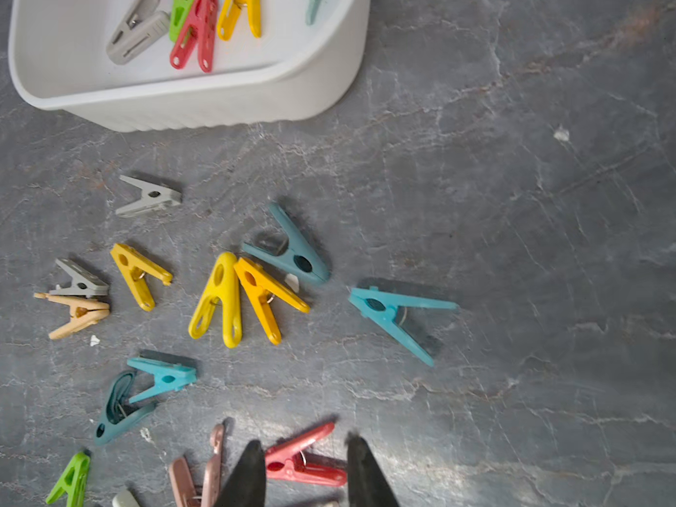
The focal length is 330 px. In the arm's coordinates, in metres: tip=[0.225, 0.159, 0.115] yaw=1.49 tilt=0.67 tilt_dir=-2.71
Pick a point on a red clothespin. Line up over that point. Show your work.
Red clothespin: pixel (299, 465)
Spot straight below the gripper: (366, 387)
Error right in the picture ≈ -0.040 m
Error up in the picture ≈ -0.044 m
Picture right, in the arm's axes = (cos(yaw), sin(yaw)) = (cos(1.49), sin(1.49)) = (0.081, 0.997)
Picture up, in the arm's axes = (-sin(yaw), cos(yaw)) = (-0.997, 0.081)
Move = error right · picture right + error up · picture up = -0.040 · (0.081, 0.997) + (-0.044) · (-0.997, 0.081) = (0.041, -0.043) m
Goal = tip + move = (0.225, 0.159) + (0.041, -0.043) = (0.266, 0.116) m
Distance to move = √(0.041² + (-0.043)²) = 0.059 m
Lined up to begin with (within 0.02 m)? 0.059 ≥ 0.02, so no
